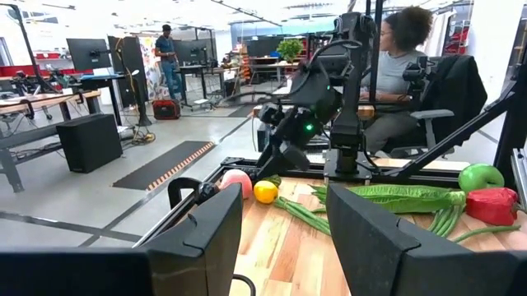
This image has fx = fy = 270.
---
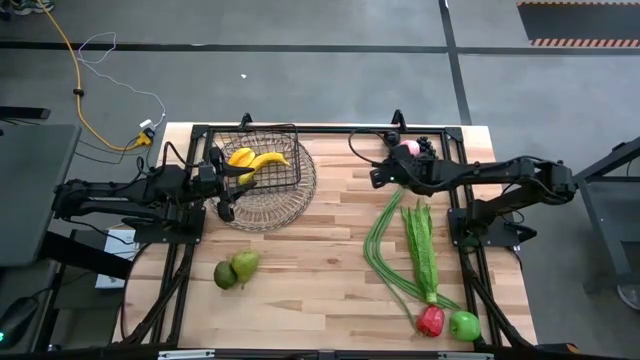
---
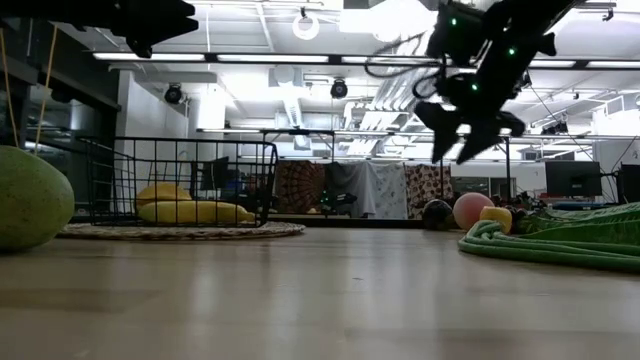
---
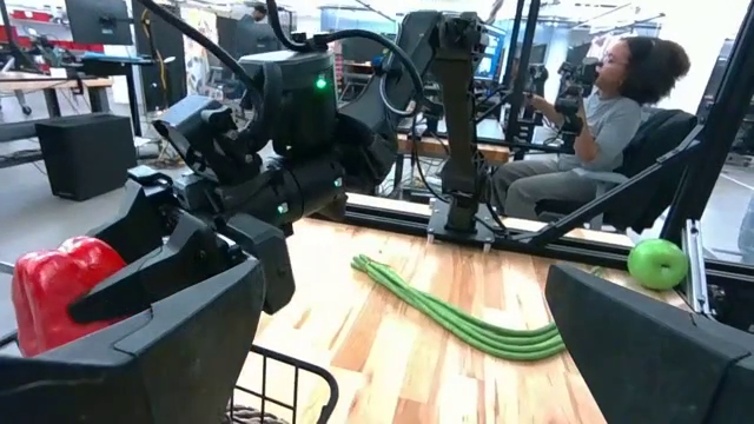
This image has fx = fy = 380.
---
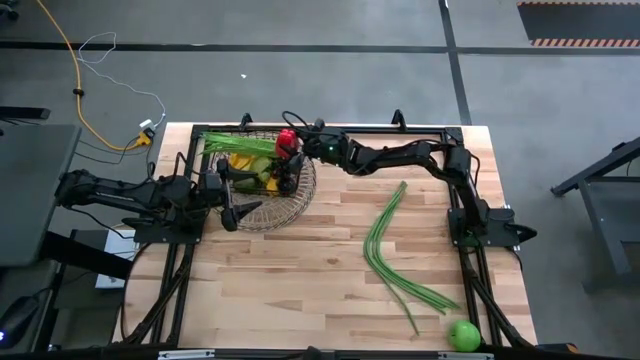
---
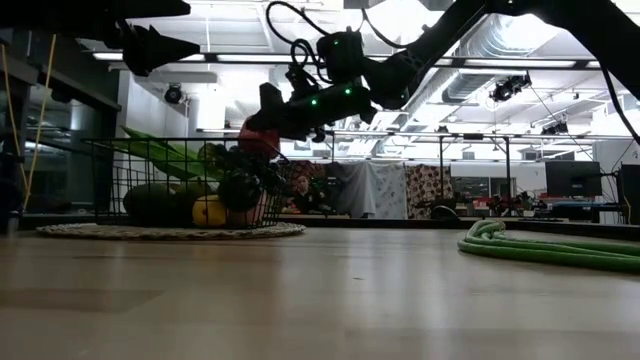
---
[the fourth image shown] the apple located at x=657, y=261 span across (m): 0.087
